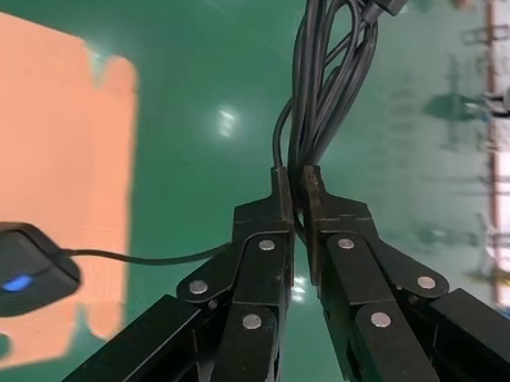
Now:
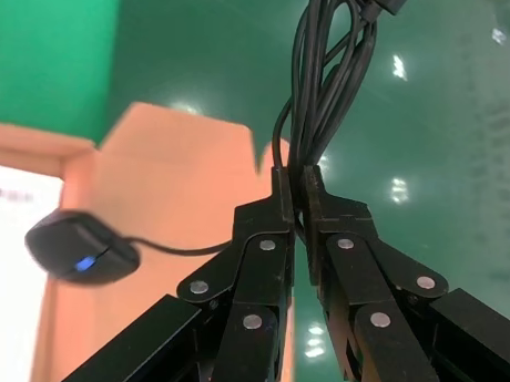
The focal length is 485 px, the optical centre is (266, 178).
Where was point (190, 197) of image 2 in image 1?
[17, 103]
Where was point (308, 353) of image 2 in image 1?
hidden
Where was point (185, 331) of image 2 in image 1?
on the gripper
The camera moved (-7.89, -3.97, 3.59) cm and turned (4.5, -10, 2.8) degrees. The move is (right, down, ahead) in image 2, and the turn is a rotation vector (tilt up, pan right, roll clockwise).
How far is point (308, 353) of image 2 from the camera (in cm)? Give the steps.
Match in image 1: hidden, so can't triangulate
Estimated depth ~ 51.9 cm
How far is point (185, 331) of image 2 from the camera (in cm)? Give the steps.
Match in image 1: it moves with the camera, so can't triangulate
Estimated depth ~ 9.1 cm
